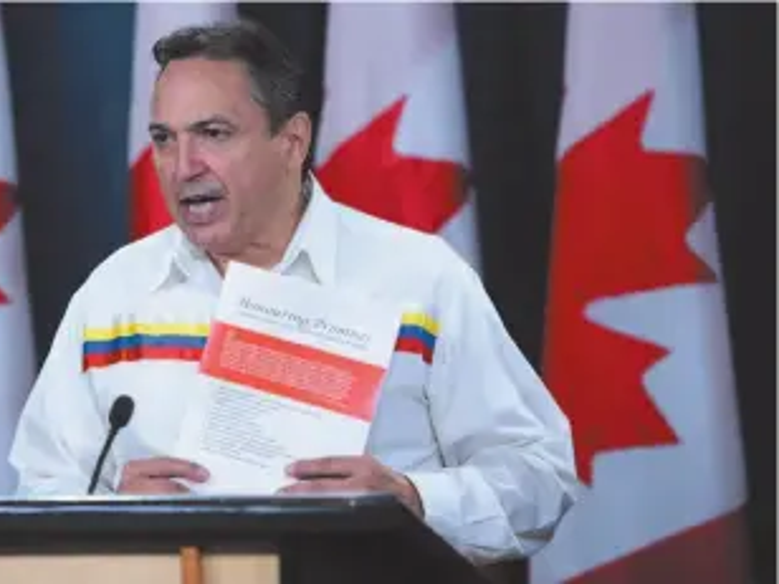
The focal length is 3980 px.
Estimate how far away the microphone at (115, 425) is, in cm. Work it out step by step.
Edges: (127, 394), (93, 494)
Real span across the view ≈ 12.5 cm
Span in pixels = √((127 - 93)² + (494 - 394)²) = 106 px
Depth = focal length × real span / span in pixels = 3980 × 12.5 / 106 = 469.3 cm
